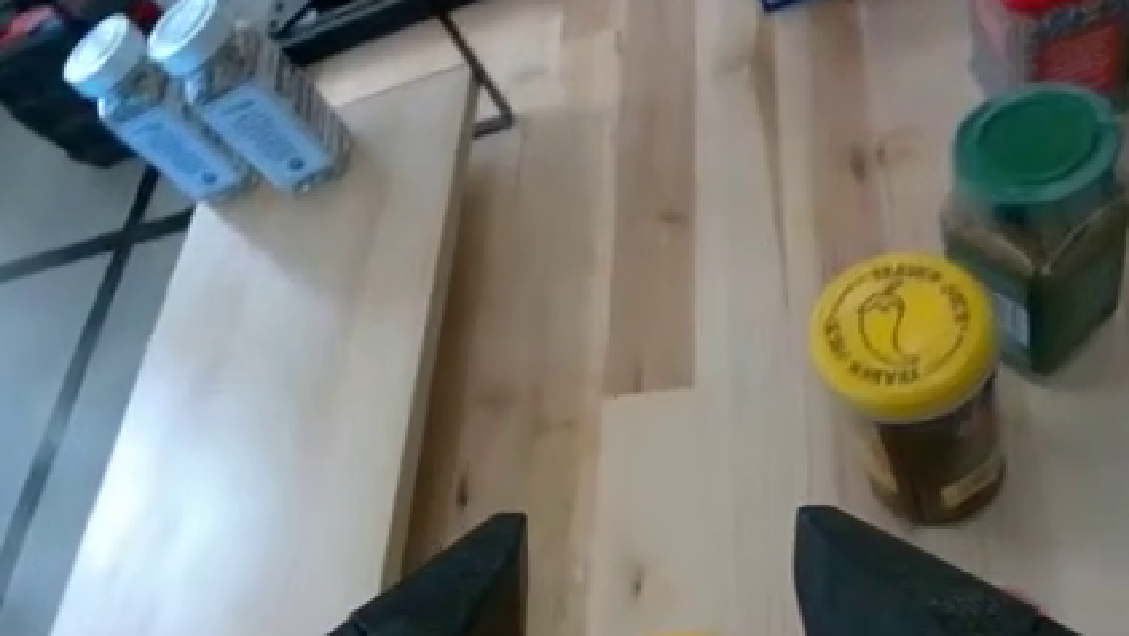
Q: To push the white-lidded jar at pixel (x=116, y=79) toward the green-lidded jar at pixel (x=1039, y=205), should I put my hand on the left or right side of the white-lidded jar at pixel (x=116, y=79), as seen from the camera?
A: Left
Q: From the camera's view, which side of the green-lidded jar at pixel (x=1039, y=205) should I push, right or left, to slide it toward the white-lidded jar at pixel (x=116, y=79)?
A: Right
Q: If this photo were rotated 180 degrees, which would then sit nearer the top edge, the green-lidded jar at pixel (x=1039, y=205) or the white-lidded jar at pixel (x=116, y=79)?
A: The green-lidded jar
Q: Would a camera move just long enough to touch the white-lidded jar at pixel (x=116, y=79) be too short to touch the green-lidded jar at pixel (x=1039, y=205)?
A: No
